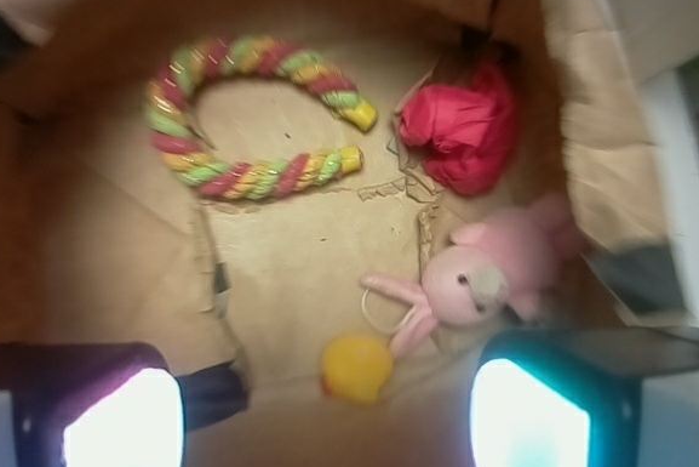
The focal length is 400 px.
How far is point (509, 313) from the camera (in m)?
0.18
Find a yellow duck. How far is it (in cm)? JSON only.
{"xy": [357, 362], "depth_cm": 17.9}
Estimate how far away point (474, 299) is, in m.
0.17
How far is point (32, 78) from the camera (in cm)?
17.8
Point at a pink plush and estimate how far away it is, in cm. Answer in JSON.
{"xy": [503, 258], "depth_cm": 17.0}
